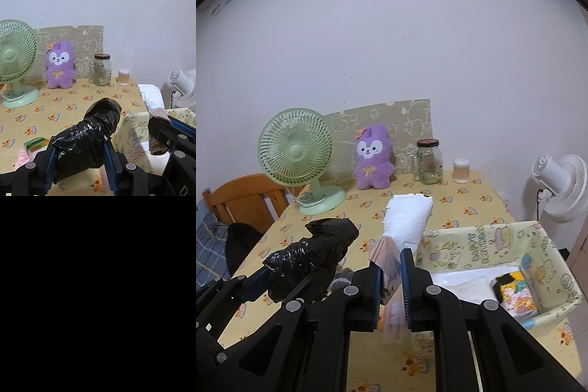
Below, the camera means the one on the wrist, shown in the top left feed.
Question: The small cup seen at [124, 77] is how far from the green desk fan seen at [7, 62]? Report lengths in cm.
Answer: Straight line: 48.8 cm.

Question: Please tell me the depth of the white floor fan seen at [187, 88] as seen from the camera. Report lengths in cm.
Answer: Maybe 57.8 cm.

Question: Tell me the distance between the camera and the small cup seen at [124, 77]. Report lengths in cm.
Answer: About 59.5 cm from the camera.

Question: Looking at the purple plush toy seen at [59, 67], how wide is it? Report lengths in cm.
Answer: It's about 12.4 cm across.

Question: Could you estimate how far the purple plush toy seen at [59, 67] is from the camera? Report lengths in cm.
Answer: Maybe 56.1 cm.

